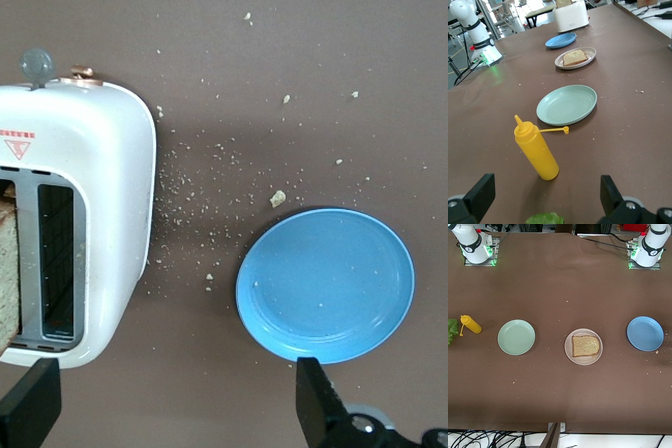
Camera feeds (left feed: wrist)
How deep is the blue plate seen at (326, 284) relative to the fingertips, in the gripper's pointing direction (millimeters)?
300 millimeters from the fingertips.
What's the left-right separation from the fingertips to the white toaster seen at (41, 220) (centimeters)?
From here, 10.9 centimeters left.
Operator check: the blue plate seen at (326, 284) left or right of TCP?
The blue plate seen at (326, 284)? right.
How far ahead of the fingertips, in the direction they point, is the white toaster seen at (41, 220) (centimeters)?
The white toaster seen at (41, 220): 13.1 centimeters.
